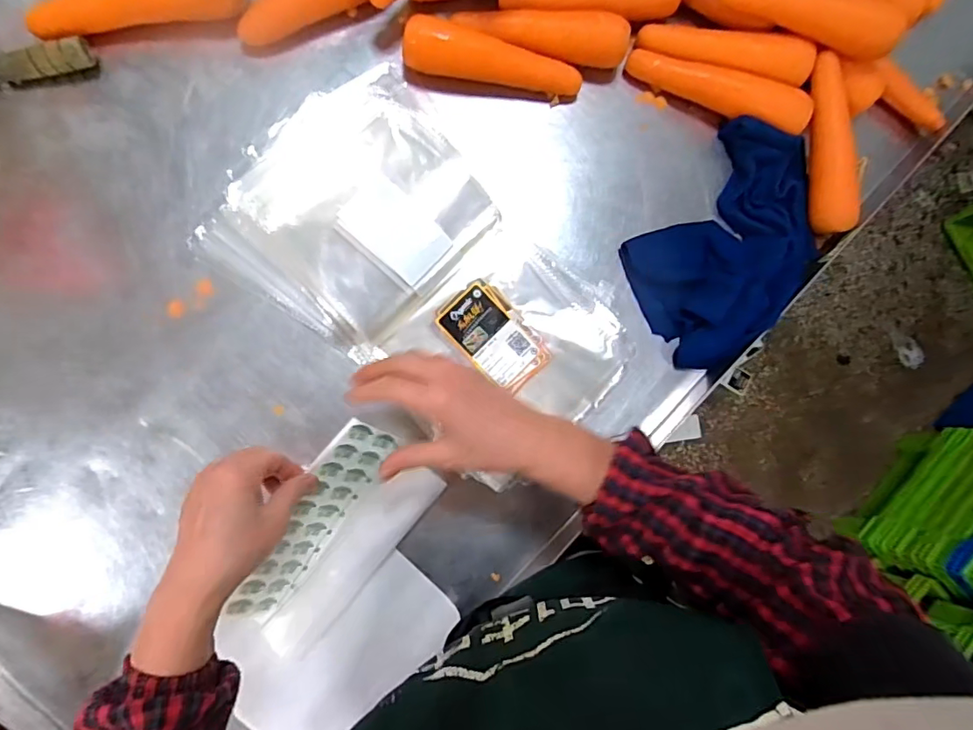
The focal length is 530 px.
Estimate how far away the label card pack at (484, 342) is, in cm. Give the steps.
Edge pixels: (454, 295), (531, 378)
True span ≈ 11.6 cm
Apparent span = √((531 - 454)² + (378 - 295)²) = 113 px
Distance from the camera = focal length · true span / apparent span = 530 · 11.6 / 113 = 54.4 cm
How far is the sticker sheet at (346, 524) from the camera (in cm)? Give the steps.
Edge pixels: (401, 443), (249, 628)
True span ≈ 22.1 cm
Apparent span = √((401 - 249)² + (628 - 443)²) = 239 px
Distance from the camera = focal length · true span / apparent span = 530 · 22.1 / 239 = 49.0 cm
